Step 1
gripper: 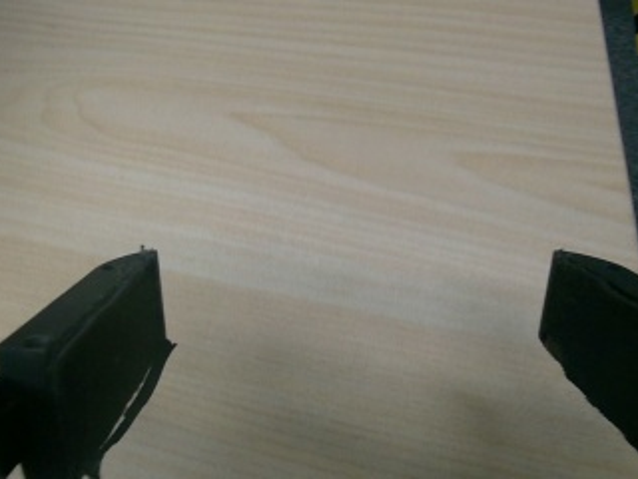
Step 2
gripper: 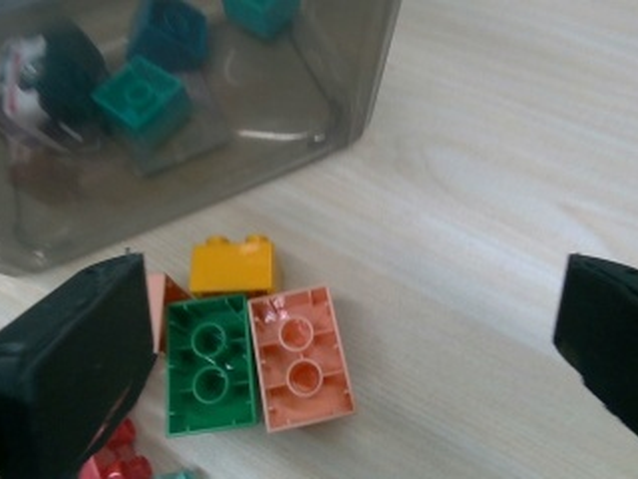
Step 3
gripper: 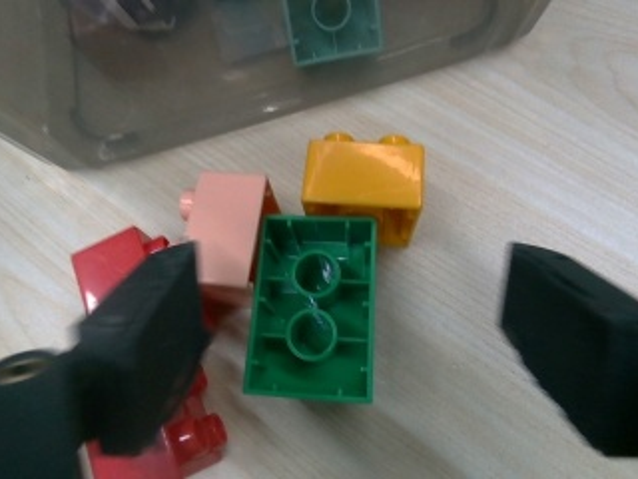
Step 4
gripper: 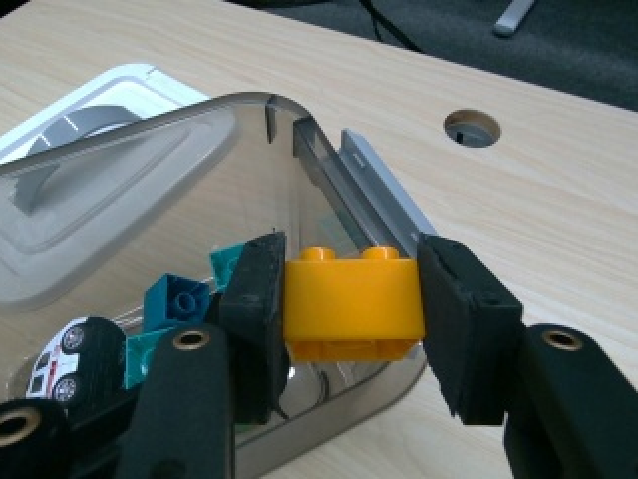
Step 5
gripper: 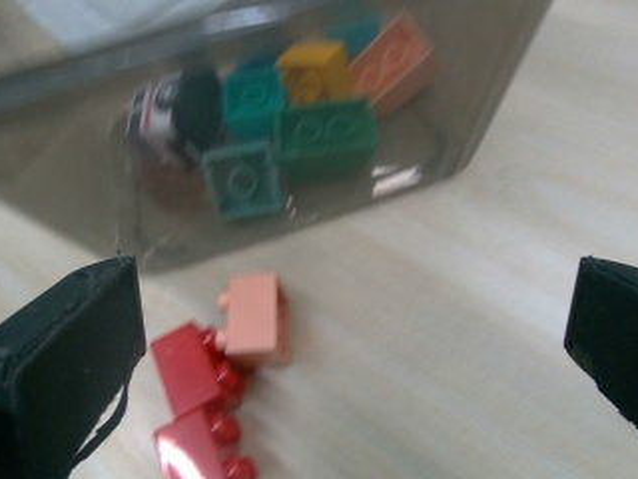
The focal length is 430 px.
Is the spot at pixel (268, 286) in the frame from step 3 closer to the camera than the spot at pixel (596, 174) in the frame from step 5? Yes.
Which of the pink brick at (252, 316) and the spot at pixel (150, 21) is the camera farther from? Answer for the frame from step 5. The spot at pixel (150, 21).
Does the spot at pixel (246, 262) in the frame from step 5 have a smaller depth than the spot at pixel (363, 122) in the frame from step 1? No.
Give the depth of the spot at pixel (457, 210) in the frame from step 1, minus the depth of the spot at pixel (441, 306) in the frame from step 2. -4.0 centimetres.
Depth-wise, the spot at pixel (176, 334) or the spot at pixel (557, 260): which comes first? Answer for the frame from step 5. The spot at pixel (176, 334).
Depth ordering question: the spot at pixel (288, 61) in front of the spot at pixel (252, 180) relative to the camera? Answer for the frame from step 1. No.
